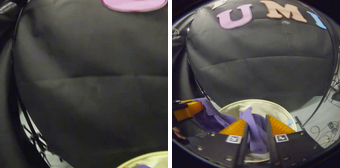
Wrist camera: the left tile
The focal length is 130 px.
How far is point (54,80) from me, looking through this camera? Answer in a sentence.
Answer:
Point (54,80) has a depth from the camera of 0.441m.
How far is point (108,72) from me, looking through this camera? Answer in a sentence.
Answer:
Point (108,72) has a depth from the camera of 0.412m.
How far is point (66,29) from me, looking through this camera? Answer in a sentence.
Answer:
Point (66,29) has a depth from the camera of 0.427m.
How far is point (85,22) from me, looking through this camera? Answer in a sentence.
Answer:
Point (85,22) has a depth from the camera of 0.416m.
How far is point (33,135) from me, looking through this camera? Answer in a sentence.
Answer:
Point (33,135) has a depth from the camera of 0.531m.
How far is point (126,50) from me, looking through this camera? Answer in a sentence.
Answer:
Point (126,50) has a depth from the camera of 0.399m.
